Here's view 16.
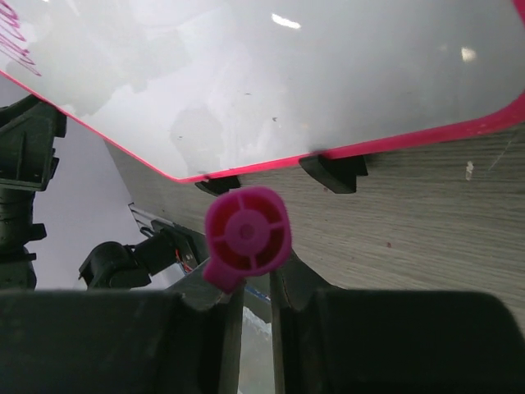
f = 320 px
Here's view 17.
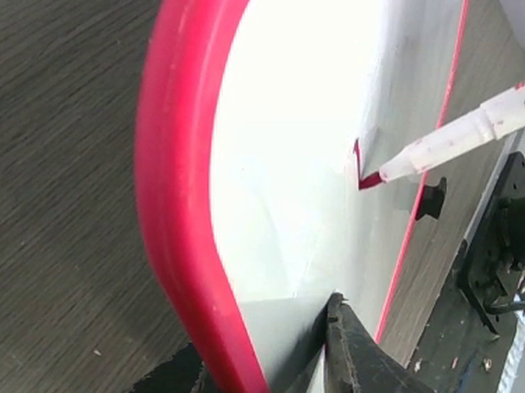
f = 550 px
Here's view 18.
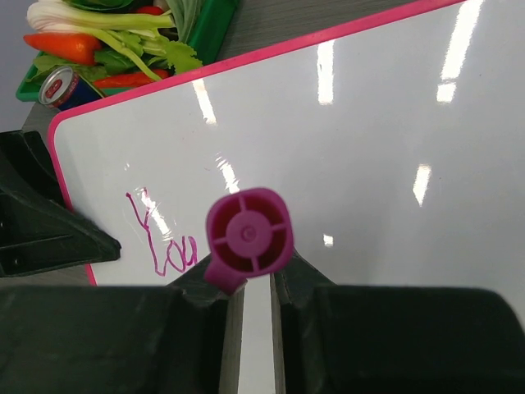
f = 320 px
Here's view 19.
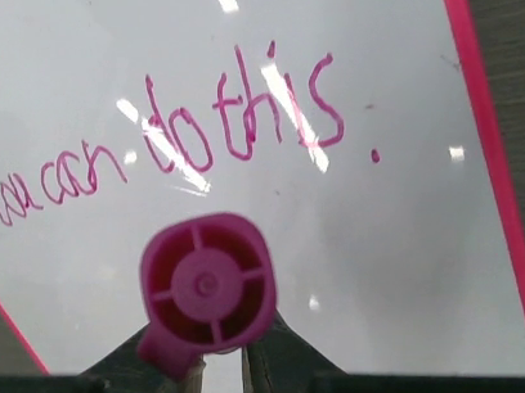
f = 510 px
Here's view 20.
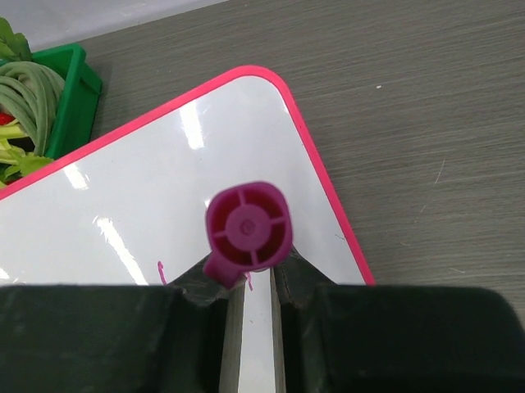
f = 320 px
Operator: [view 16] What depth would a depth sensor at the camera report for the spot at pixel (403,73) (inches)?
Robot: 3.5 inches
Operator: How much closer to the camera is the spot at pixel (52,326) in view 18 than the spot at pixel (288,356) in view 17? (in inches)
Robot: 3.4 inches
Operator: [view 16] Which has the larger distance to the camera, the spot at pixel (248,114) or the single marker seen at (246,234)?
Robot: the spot at pixel (248,114)
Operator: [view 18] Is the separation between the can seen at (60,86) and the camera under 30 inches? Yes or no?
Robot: yes
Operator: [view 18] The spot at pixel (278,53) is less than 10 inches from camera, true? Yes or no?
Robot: yes
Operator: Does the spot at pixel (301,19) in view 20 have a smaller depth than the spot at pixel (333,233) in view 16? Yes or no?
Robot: no
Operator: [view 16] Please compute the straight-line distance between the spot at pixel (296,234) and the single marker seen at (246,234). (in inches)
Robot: 7.4 inches
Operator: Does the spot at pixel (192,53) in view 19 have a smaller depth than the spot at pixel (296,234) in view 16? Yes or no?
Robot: yes
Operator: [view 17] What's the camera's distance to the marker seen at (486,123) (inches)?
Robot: 5.2 inches
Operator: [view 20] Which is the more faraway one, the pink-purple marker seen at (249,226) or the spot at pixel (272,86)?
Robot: the spot at pixel (272,86)
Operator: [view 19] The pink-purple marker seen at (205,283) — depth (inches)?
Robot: 2.7 inches
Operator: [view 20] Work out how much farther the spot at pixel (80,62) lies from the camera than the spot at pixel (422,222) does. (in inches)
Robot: 4.7 inches
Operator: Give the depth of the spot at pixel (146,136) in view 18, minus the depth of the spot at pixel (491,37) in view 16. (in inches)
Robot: 5.5 inches
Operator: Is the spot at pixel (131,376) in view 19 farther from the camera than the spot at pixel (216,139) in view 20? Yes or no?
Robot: no
